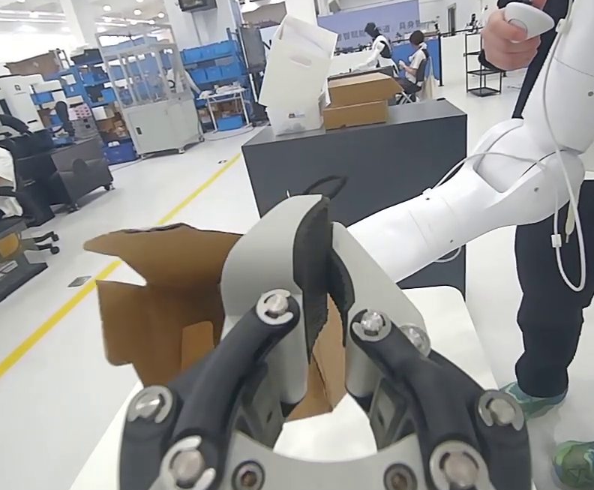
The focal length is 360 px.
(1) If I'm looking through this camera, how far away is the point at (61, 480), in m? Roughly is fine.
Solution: The camera is 1.26 metres from the point at (61, 480).
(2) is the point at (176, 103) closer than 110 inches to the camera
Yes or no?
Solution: no
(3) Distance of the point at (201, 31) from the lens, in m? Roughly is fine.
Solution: The camera is 6.75 metres from the point at (201, 31).
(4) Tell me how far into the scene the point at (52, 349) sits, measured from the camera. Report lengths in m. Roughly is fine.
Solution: Estimated at 1.93 metres.
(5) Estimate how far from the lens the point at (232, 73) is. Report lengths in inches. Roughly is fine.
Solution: I'd say 270 inches.
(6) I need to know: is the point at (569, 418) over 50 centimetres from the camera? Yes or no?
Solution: yes
